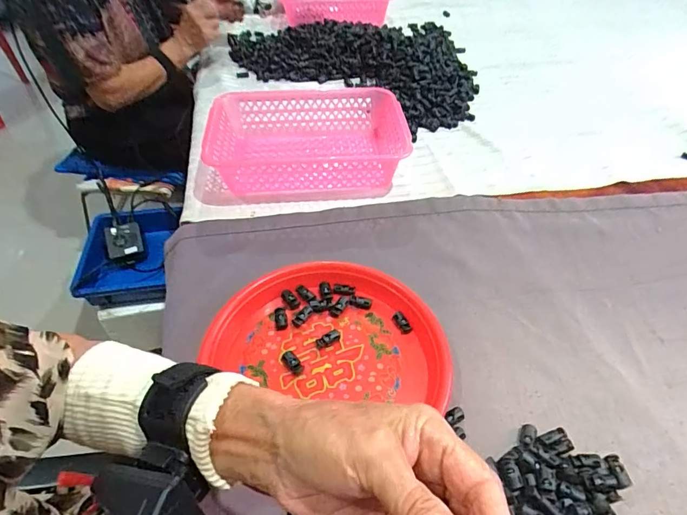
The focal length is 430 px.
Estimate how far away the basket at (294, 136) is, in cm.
70.3
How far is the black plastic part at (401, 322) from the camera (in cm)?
49.7
